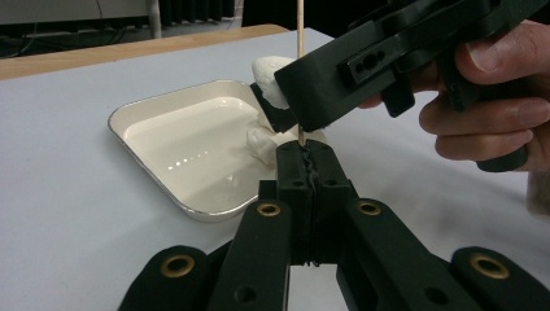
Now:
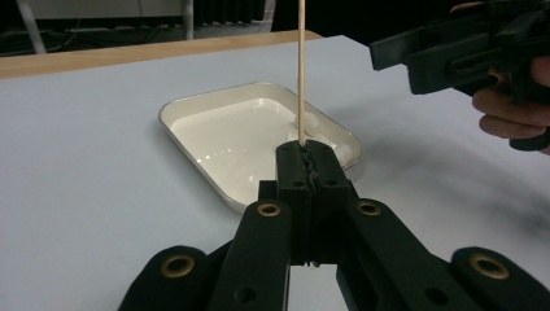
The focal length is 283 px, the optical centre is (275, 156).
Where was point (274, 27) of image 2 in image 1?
[244, 23]
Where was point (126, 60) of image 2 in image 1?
[77, 64]
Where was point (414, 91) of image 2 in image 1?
moved
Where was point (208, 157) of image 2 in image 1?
[165, 164]
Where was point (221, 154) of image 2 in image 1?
[179, 160]
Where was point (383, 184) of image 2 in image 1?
[352, 178]
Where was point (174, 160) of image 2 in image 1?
[127, 170]
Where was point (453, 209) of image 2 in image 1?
[424, 198]
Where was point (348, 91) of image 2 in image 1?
hidden
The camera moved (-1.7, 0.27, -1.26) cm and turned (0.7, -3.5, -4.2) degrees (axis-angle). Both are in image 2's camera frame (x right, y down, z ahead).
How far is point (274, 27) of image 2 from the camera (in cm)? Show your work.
In image 1: (244, 23)
Lens distortion: small
With the camera's turn undone = (244, 23) rotated by (-0.7, 3.5, 4.2) degrees = (271, 26)
Parallax in x = 271 - 274 = -3 px, too small to triangulate
Depth by eye ≈ 143.1 cm
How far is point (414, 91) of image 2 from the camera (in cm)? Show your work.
In image 1: it moved, so can't triangulate
Depth by eye ≈ 16.2 cm
